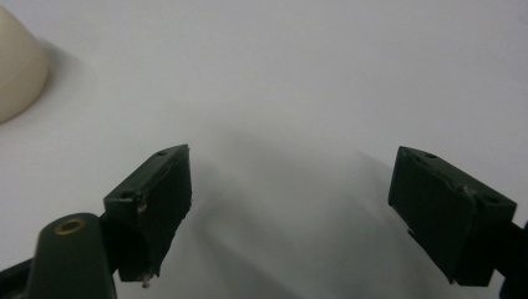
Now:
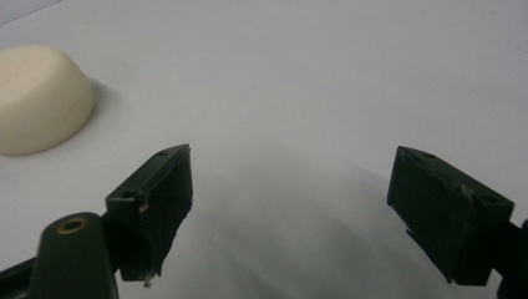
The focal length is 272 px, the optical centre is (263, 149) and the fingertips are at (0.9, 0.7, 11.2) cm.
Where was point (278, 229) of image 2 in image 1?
[275, 222]
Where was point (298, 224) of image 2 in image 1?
[296, 217]
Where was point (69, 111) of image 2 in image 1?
[14, 80]
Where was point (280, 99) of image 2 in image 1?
[270, 71]
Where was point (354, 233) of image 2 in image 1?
[355, 227]
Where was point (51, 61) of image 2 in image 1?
out of view
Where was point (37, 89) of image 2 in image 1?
out of view
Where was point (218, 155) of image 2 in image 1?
[203, 136]
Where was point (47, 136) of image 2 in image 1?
out of view
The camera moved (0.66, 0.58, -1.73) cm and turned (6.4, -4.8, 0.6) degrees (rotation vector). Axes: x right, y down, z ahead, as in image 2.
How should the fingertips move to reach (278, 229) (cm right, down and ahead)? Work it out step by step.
Same point in image 1: (275, 222)
Lens distortion: small
With the camera's turn undone = (275, 222) rotated by (-6.4, 4.8, -0.6) degrees = (300, 256)
Shift in y = 256 - 229 = 27 px
Pixels from centre = 256 - 149 = 107 px
Depth = (focal length * move down - pixels from centre * move ahead) / shift = (272 * 0.58 - 107 * (-1.73)) / 27 = (157.76 - (-185.11)) / 27 = 342.87 / 27 = 12.7 cm
Right of the camera = (x - centre x) * depth / focal length = (278 - 263) * 12.7 / 272 = 0.7 cm
Down from the camera = (y - centre y) * depth / focal length = (229 - 149) * 12.7 / 272 = 3.7 cm
From the fingertips = (right, down, depth) - fingertips = (0.7, 3.7, 12.7) - (0.9, 0.7, 11.2) = (-0.2, 3.0, 1.5) cm
Is that point where the fingertips would close? no
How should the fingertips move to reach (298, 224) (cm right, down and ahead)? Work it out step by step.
Same point in image 1: (296, 217)
Lens distortion: small
With the camera's turn undone = (296, 217) rotated by (-6.4, 4.8, -0.6) degrees = (322, 251)
Shift in y = 251 - 224 = 27 px
Pixels from centre = 251 - 149 = 102 px
Depth = (focal length * move down - pixels from centre * move ahead) / shift = (272 * 0.58 - 102 * (-1.73)) / 27 = (157.76 - (-176.46)) / 27 = 334.22 / 27 = 12.4 cm
Right of the camera = (x - centre x) * depth / focal length = (298 - 263) * 12.4 / 272 = 1.6 cm
Down from the camera = (y - centre y) * depth / focal length = (224 - 149) * 12.4 / 272 = 3.4 cm
From the fingertips = (right, down, depth) - fingertips = (1.6, 3.4, 12.4) - (0.9, 0.7, 11.2) = (0.7, 2.7, 1.2) cm
Is that point where the fingertips would close? no
